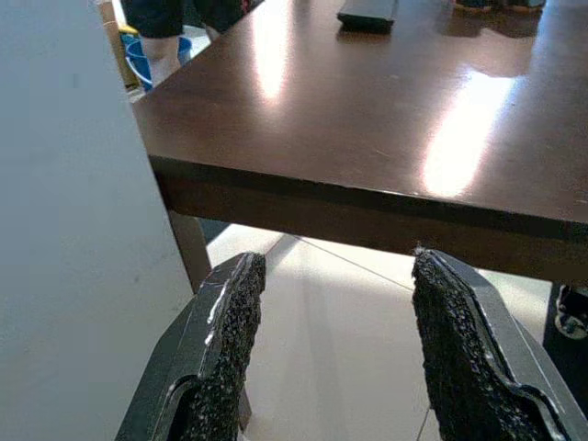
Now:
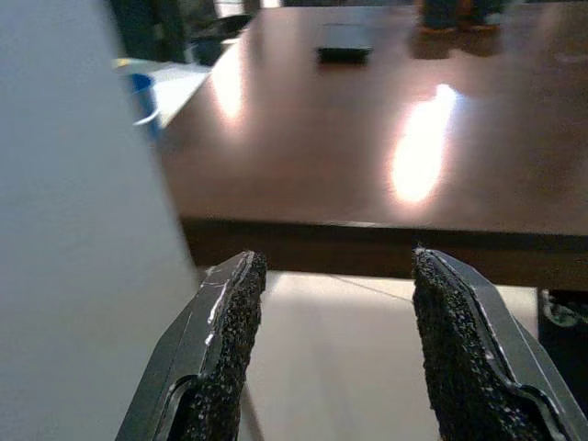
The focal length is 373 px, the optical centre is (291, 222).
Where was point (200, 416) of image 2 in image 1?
on the gripper
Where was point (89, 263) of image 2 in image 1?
[62, 188]
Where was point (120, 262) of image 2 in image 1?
[98, 194]
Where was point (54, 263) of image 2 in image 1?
[22, 180]
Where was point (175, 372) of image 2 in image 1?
on the gripper
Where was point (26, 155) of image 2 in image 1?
out of view
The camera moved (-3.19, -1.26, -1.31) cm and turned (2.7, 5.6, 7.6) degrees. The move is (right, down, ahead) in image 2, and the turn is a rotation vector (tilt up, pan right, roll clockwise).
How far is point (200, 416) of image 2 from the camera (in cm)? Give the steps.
Match in image 1: it moves with the camera, so can't triangulate
Depth by eye ≈ 6.4 cm
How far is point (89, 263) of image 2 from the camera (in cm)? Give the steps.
Match in image 1: (62, 188)
Lens distortion: small
Without the rotation = (62, 188) rotated by (-2.7, -5.6, -7.6) degrees = (7, 239)
Shift in x = 7 − 89 = -82 px
Pixels from centre = 7 − 291 = -284 px
Depth = (focal length × move right − pixels from centre × move ahead) / shift = (373 × (-3.19) − (-284) × (-1.31)) / (-82) = (-1189.87 − 372.04) / (-82) = -1561.91 / (-82) = 19.0 cm
